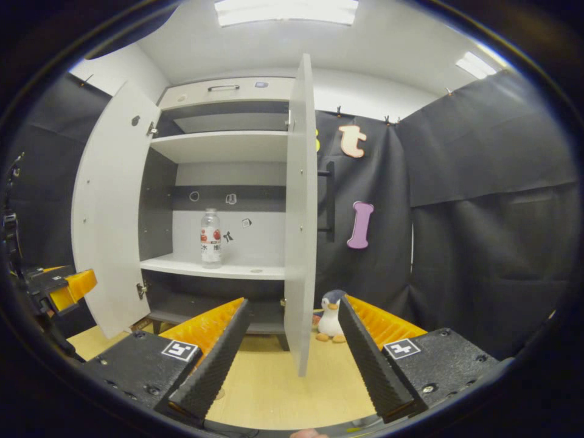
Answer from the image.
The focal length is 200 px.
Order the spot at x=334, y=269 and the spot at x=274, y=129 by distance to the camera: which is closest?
The nearer one is the spot at x=274, y=129.
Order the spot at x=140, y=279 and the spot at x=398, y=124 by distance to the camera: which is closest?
The nearer one is the spot at x=140, y=279.
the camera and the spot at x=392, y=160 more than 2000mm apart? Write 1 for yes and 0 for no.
0
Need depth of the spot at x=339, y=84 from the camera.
1183mm from the camera.
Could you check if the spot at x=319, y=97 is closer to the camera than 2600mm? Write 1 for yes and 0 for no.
1
